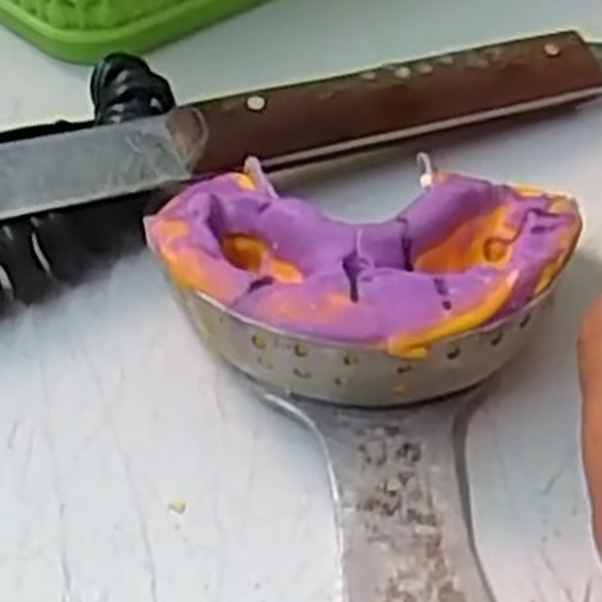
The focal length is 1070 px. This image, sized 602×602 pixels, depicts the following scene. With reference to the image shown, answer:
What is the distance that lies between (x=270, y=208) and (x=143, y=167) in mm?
29

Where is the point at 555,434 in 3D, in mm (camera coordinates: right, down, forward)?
(38, 20, 166)

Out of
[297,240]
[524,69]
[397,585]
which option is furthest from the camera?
[524,69]

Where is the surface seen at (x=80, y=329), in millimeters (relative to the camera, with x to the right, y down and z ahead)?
(-37, 5, 179)

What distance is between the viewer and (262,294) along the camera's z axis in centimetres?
15.5

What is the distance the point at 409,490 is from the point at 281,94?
0.079 meters

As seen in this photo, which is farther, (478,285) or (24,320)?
(24,320)

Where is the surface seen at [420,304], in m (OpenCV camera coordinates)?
(0.017, 0.000, 0.153)

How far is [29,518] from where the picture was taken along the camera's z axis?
0.499 feet

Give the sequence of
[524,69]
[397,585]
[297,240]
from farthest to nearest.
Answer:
[524,69] → [297,240] → [397,585]

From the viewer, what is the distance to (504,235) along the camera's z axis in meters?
0.173

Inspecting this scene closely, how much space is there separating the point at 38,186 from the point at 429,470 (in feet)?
0.263

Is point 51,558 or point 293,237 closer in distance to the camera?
point 51,558

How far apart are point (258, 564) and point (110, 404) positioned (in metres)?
0.037

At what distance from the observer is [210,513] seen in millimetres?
154

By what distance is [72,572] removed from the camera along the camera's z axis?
0.146 meters

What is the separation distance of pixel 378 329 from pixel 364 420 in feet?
0.059

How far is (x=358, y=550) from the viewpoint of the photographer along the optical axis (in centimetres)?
14.9

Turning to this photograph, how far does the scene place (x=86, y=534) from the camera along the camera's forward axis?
0.495ft

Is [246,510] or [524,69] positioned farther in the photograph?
[524,69]

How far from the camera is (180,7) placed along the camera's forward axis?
240 millimetres

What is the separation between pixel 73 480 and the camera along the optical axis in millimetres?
157
